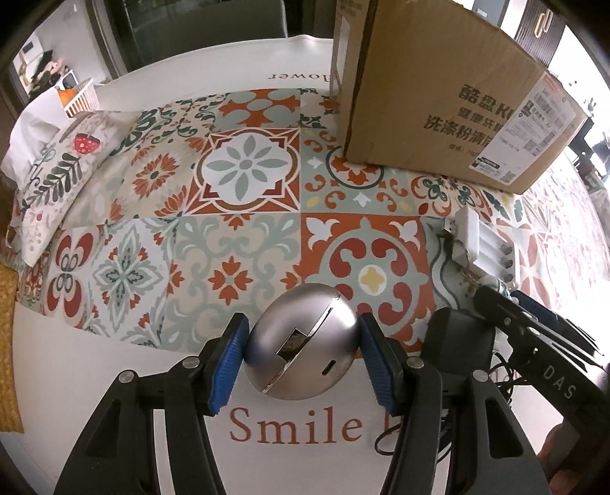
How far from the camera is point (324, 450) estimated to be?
108 mm

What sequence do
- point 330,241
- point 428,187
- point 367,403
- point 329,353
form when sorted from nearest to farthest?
point 329,353 < point 367,403 < point 330,241 < point 428,187

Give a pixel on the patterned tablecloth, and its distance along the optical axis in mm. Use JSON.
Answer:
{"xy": [228, 213], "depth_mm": 165}

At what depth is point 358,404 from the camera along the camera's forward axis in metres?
0.120

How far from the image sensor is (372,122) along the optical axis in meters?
0.140

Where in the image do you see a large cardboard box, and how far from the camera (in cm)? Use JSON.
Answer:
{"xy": [438, 99], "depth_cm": 11.0}

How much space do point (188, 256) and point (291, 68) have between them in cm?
31.1

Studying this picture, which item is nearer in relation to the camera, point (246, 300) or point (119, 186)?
point (246, 300)

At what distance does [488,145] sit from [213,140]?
25.2cm

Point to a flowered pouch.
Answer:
(57,175)

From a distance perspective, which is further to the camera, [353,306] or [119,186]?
[119,186]

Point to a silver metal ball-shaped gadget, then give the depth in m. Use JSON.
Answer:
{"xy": [302, 342], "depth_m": 0.096}

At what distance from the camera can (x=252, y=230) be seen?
16.0cm

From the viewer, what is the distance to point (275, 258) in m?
0.153

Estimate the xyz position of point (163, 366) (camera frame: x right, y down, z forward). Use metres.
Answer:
(-0.092, 0.071, 0.124)

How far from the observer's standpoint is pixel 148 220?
0.533 ft

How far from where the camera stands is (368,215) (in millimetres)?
167

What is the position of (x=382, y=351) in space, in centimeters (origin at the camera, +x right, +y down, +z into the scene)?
(3.2, 3.6, 8.3)

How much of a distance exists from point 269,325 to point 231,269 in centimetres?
6.4

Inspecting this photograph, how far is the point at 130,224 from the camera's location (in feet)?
0.527

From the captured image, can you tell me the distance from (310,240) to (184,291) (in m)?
0.093
